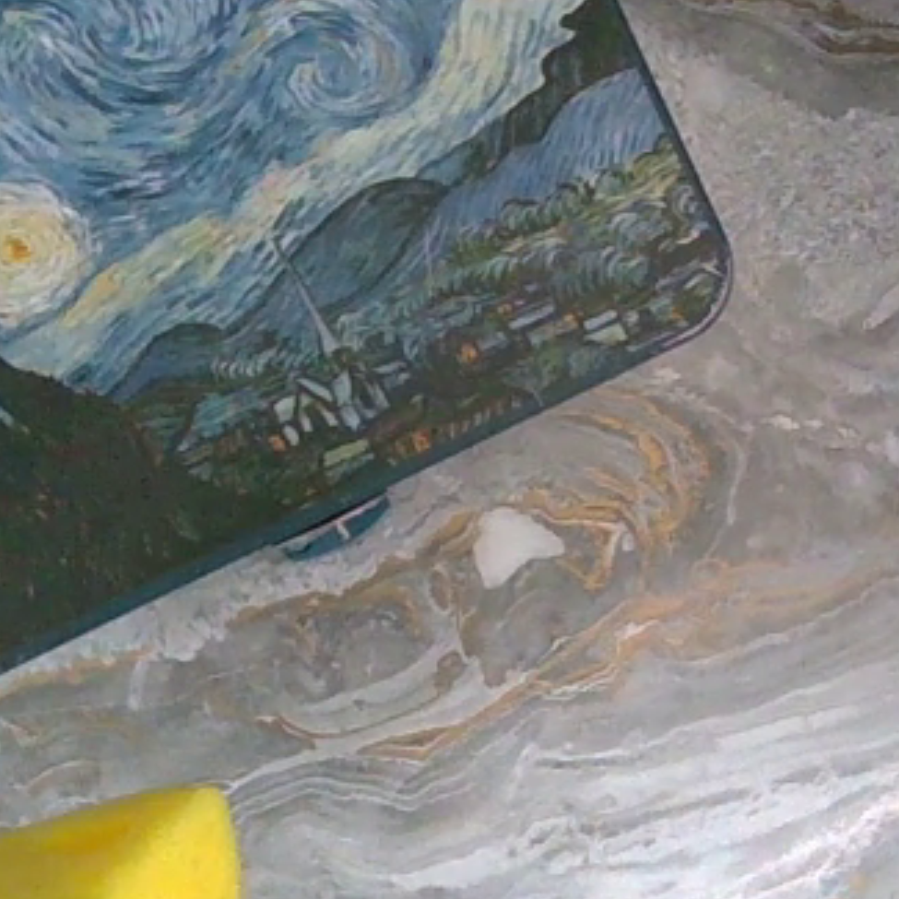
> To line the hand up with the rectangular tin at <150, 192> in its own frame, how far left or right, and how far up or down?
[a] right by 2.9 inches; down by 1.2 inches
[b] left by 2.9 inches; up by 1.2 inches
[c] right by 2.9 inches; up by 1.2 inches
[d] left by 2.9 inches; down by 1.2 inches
[b]
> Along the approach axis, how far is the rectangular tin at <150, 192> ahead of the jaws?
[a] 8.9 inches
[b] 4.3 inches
[b]
